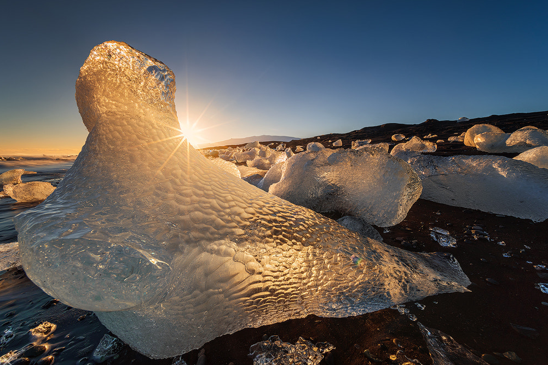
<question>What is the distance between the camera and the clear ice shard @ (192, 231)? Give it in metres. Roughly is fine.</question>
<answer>0.59 meters</answer>
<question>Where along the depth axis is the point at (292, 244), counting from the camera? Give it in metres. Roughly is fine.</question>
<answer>0.67 meters</answer>
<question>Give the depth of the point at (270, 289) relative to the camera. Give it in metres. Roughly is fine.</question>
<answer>0.63 meters</answer>
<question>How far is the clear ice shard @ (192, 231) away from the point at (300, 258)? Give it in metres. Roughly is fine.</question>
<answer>0.29 meters</answer>
